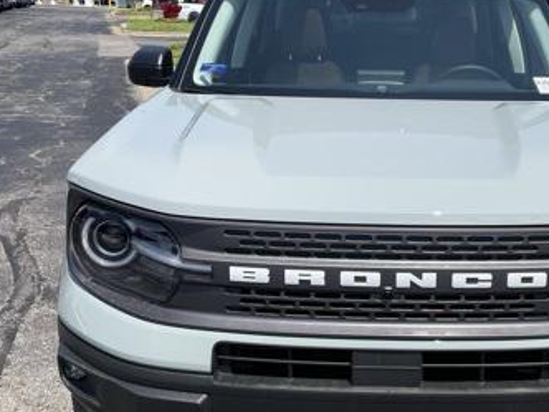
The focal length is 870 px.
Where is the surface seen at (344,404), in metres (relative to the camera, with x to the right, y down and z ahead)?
(0.18, 0.52, 2.26)

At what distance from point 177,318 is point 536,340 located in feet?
3.13

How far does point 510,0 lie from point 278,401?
7.95ft

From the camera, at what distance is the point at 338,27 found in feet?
12.5

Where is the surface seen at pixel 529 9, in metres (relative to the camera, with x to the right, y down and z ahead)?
(1.16, -0.90, 3.88)

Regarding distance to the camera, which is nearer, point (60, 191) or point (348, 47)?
point (348, 47)

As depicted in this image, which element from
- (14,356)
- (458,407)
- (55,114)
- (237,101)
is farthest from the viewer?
(55,114)

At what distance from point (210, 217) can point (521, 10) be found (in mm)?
2219

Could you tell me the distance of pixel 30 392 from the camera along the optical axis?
3903 mm

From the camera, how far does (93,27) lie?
36916 mm

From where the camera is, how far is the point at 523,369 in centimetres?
228

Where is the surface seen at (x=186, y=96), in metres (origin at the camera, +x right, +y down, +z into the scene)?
(-0.35, -0.43, 3.51)

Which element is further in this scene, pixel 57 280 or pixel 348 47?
pixel 57 280

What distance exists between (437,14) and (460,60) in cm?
28

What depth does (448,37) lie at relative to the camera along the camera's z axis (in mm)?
3752

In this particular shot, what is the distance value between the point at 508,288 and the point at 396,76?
1576 millimetres

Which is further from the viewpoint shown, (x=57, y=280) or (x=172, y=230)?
(x=57, y=280)

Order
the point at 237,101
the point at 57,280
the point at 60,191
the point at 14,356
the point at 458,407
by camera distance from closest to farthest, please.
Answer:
1. the point at 458,407
2. the point at 237,101
3. the point at 14,356
4. the point at 57,280
5. the point at 60,191

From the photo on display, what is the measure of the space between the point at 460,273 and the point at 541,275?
220mm

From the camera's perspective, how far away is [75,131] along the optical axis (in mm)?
10591

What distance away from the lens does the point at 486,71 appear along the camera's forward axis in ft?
11.9

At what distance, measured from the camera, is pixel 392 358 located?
225 centimetres

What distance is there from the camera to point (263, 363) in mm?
2340
